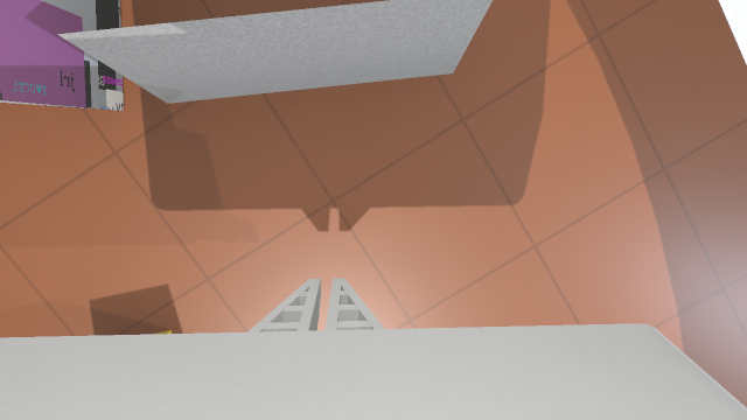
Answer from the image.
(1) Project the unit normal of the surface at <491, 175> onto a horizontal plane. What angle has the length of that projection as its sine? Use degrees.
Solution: 0
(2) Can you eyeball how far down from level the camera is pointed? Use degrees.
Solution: 80
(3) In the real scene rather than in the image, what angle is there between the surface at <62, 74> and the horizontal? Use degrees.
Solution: 90
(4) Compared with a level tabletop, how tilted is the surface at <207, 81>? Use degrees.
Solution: 77
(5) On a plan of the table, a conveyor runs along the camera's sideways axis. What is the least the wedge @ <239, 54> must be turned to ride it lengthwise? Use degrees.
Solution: 6
